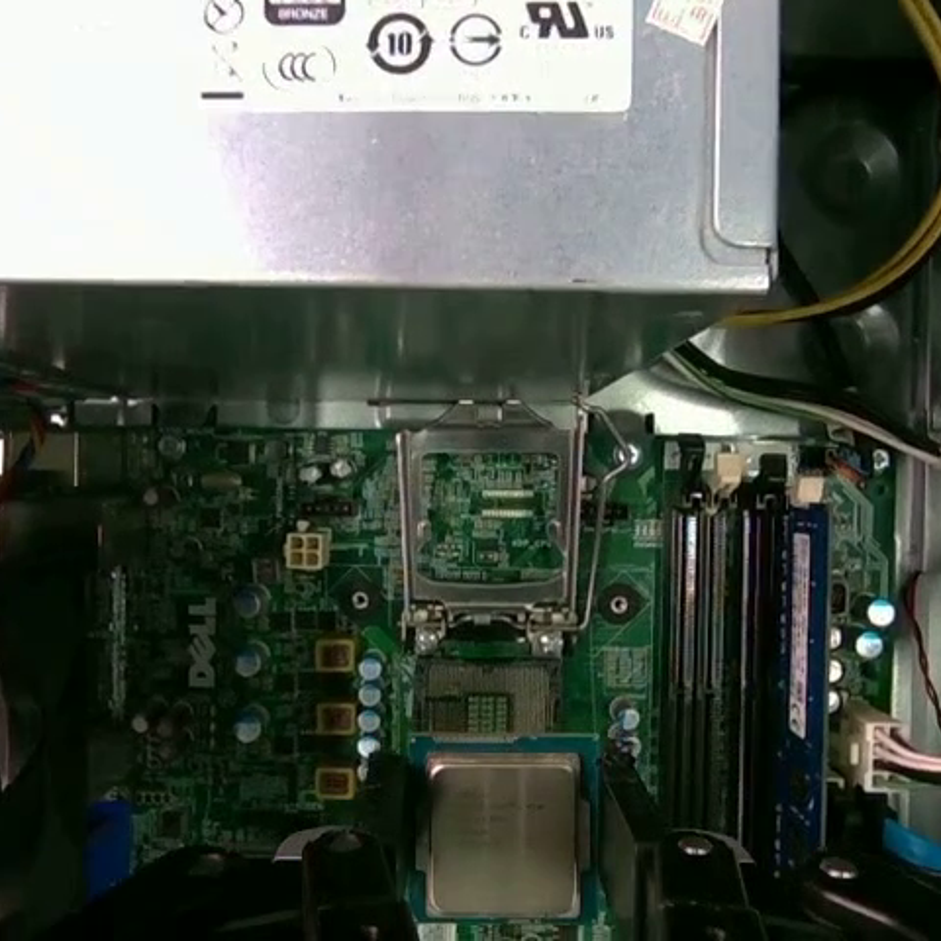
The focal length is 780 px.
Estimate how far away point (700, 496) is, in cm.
21.3
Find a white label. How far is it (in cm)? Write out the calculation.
Location: (273, 53)
Edges: (200, 55), (632, 55)
Size in pixels = 632 - 200 = 432 px
True size: about 4.7 cm
Depth = focal length * true size / size in pixels = 780 * 4.7 / 432 = 8.5 cm
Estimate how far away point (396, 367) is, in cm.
15.5
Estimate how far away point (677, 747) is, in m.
0.222
